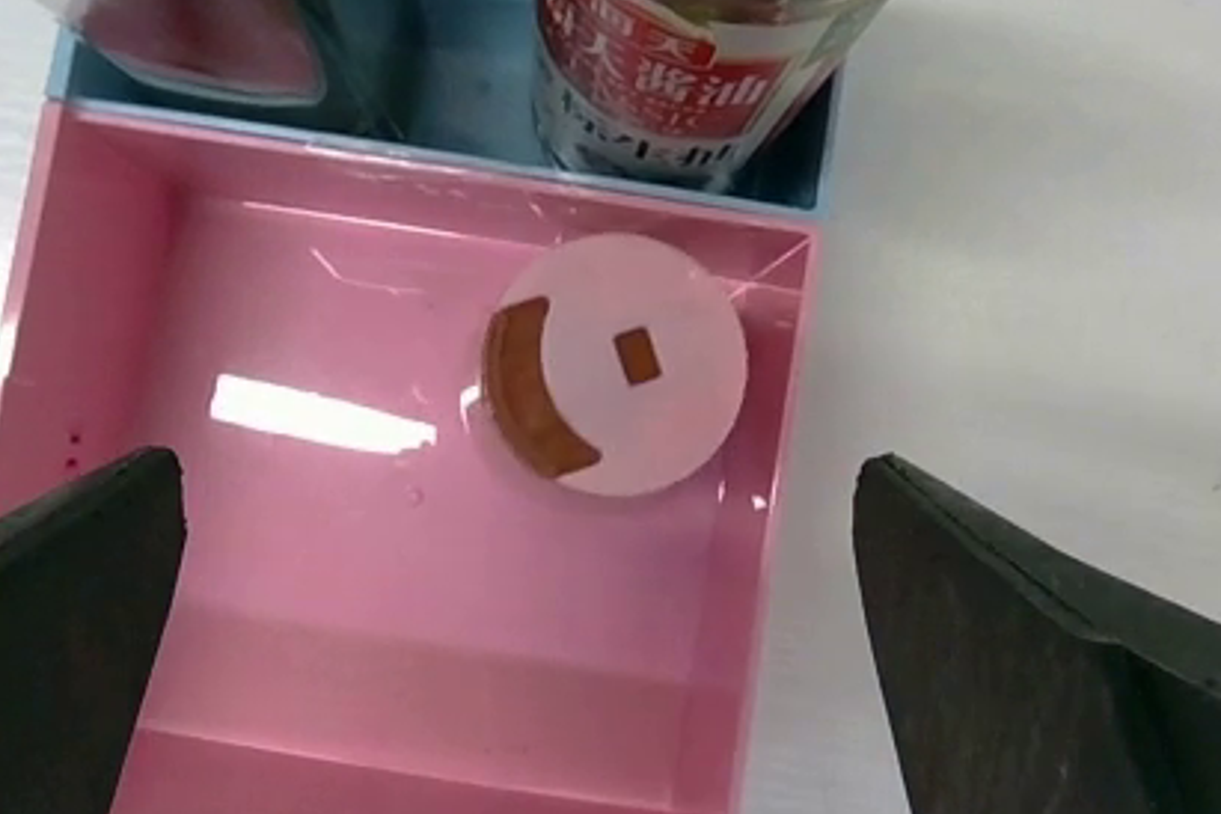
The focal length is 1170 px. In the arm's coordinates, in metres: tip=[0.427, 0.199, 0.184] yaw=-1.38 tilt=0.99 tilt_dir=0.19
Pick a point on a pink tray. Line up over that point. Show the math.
Pink tray: at (450, 672)
Where the gripper would land: (526, 478)
Gap right in the picture ≈ -0.023 m
Gap up in the picture ≈ -0.052 m
Picture right, in the arm's axes = (cos(yaw), sin(yaw)) = (cos(-1.38), sin(-1.38)) = (0.190, -0.982)
Picture up, in the arm's axes = (-sin(yaw), cos(yaw)) = (0.982, 0.190)
Move = gap right × picture right + gap up × picture up = -0.023 × (0.190, -0.982) + (-0.052) × (0.982, 0.190) = (-0.055, 0.013) m
Goal = tip + move = (0.427, 0.199) + (-0.055, 0.013) = (0.372, 0.212) m
Length of the move = √((-0.055)² + 0.013²) = 0.057 m
Lined up before the move (within 0.02 m)? 0.057 ≥ 0.02, so no
